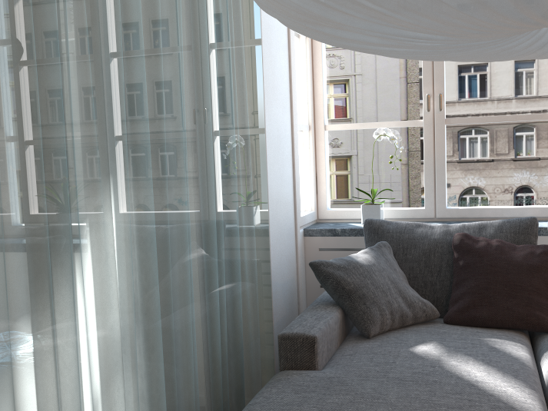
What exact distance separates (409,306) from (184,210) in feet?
4.07

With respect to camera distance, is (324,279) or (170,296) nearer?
(170,296)

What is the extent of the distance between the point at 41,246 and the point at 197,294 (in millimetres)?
897

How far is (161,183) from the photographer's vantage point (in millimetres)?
2103

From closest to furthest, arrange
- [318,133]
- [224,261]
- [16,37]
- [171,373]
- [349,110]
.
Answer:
[16,37] < [171,373] < [224,261] < [318,133] < [349,110]

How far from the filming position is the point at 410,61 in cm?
5900

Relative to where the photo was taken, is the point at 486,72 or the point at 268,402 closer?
the point at 268,402

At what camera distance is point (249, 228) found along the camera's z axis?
9.49 feet

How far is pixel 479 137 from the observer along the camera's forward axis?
57.5 meters

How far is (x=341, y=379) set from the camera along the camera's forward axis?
7.71ft

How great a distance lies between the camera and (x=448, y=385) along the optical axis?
2238 mm

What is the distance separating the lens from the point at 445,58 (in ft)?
5.60

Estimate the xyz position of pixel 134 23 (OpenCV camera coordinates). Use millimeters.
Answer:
(-399, -522, 1965)

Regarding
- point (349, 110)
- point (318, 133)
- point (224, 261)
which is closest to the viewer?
point (224, 261)

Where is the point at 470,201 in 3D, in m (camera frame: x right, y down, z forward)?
(16.76, -0.32, 57.90)

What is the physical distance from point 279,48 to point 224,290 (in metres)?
1.36

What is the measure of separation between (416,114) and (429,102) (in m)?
56.9

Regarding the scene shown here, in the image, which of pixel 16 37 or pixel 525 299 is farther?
pixel 525 299

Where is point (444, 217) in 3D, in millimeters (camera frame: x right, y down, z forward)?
(968, 66, 3853)

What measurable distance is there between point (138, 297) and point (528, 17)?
127 cm

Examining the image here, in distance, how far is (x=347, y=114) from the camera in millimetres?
61887

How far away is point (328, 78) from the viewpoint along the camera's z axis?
6237cm

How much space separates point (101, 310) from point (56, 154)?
1.42 ft
